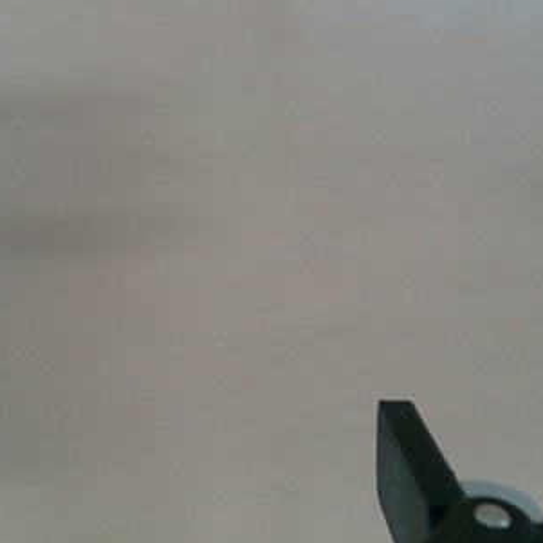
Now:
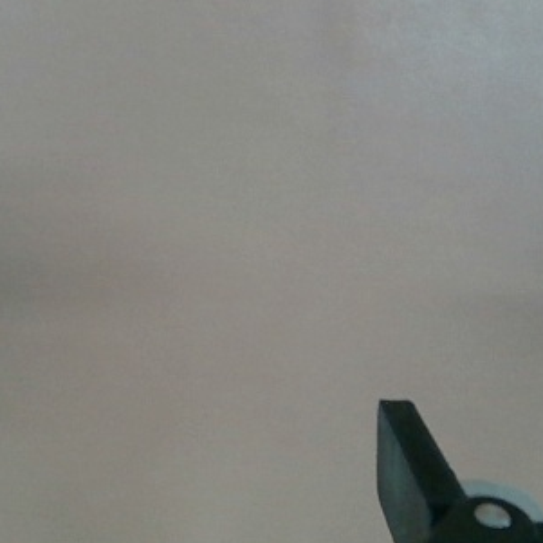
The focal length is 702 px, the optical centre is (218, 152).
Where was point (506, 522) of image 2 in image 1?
on the gripper
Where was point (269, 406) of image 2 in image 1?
[262, 408]
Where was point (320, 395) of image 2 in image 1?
[313, 391]
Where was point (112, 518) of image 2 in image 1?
[124, 532]
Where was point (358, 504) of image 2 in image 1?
[370, 490]
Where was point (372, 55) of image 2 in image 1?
[312, 28]
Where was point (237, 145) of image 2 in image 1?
[181, 149]
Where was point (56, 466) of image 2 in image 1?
[59, 491]
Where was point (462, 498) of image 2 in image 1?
on the gripper
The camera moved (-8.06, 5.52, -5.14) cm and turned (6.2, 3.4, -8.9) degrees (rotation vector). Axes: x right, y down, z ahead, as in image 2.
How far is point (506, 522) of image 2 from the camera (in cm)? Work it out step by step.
In image 1: it moves with the camera, so can't triangulate
Estimated depth ≈ 10.1 cm
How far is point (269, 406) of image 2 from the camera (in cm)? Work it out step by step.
In image 1: (262, 408)
Lens distortion: small
With the camera's turn undone = (262, 408) rotated by (-6.2, -3.4, 8.9) degrees = (173, 498)
Parallax in x = 173 − 269 = -96 px
Pixels from centre = 173 − 218 = -45 px
Depth = (focal length × move right − pixels from centre × move ahead) ÷ parallax = (702 × (-8.06) − (-45) × (-5.14)) ÷ (-96) = (-5658.12 − 231.3) ÷ (-96) = -5889.42 ÷ (-96) = 61.3 cm
